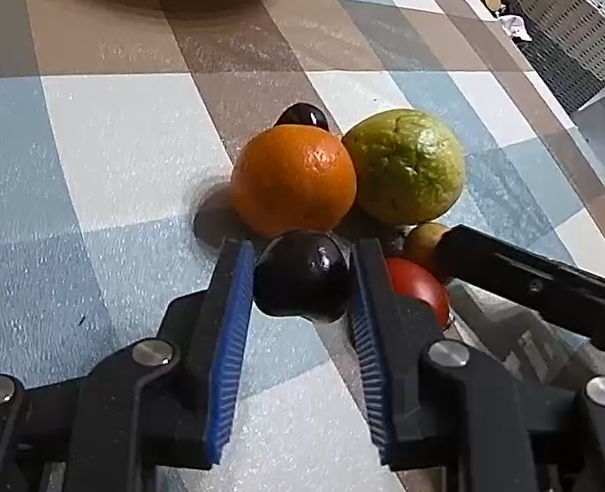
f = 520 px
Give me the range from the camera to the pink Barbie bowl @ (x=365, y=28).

I can't spot any pink Barbie bowl.

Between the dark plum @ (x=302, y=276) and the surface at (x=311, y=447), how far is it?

Somewhere around 80 millimeters.

